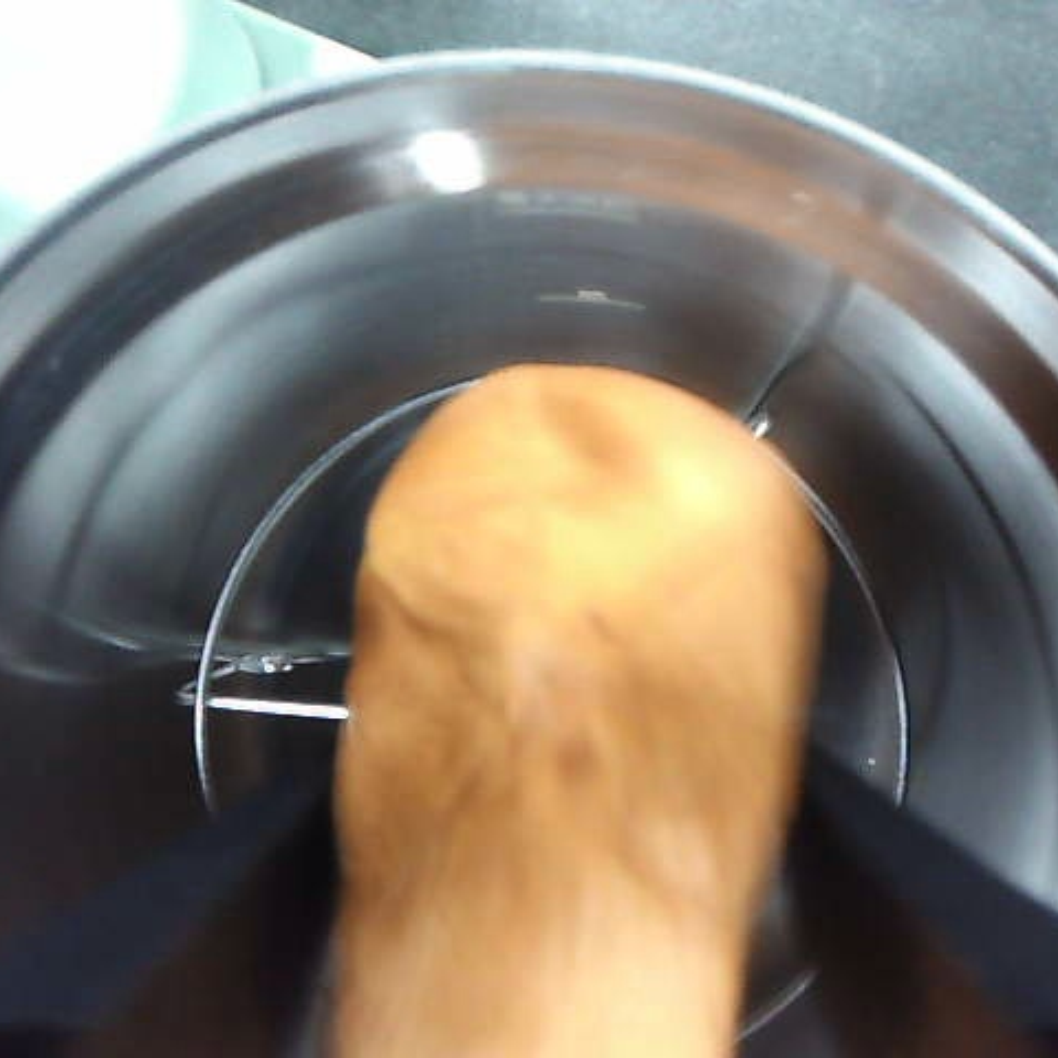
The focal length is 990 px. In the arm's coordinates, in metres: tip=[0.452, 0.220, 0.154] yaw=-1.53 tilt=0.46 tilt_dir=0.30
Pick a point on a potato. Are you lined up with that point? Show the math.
Potato: pixel (574, 706)
Where the gripper would land: (565, 764)
Gap right in the image ≈ 0.004 m
Gap up in the image ≈ 0.012 m
Image right, in the arm's axes = (cos(yaw), sin(yaw)) = (cos(-1.53), sin(-1.53)) = (0.041, -0.999)
Image up, in the arm's axes = (-sin(yaw), cos(yaw)) = (0.999, 0.041)
Move = gap right × image right + gap up × image up = 0.004 × (0.041, -0.999) + 0.012 × (0.999, 0.041) = (0.012, -0.004) m
New position = tip + move = (0.452, 0.220) + (0.012, -0.004) = (0.464, 0.216) m
Distance to move = √(0.012² + (-0.004)²) = 0.013 m
Lined up (within 0.02 m)? 0.013 < 0.02, so yes
